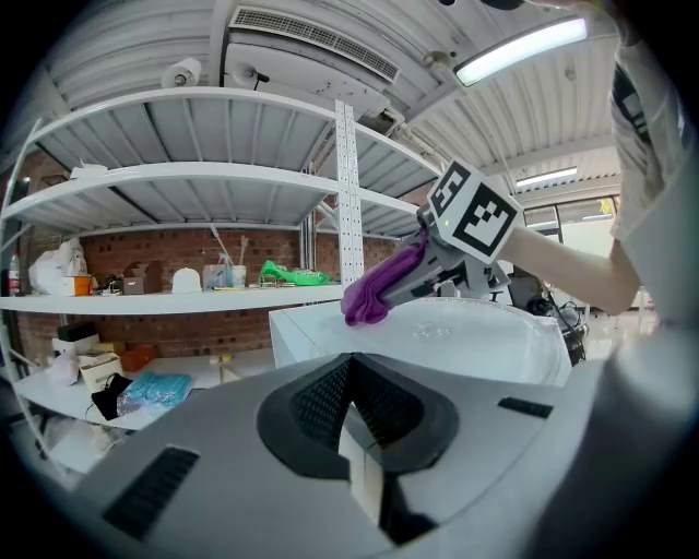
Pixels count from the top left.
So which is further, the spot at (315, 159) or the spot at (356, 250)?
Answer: spot at (315, 159)
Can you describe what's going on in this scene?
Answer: A gripper held by a person's arm is holding a purple cloth over a white surface, while another gripper's jaws fill the foreground. Behind them, white metal shelves with assorted items stand in front of a brick wall. Bright light fixtures hang from a white ribbed ceiling.
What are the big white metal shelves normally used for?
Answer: They are normally used for storing and organizing items.
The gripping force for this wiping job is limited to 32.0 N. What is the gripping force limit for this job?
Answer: The gripping force limit is 32.0 N.
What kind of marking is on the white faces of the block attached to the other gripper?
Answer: They carry black-and-white square patterns that look like printed tracking markers.
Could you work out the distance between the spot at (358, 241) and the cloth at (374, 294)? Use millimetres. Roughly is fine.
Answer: 478
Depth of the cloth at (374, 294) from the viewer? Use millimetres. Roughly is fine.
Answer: 217
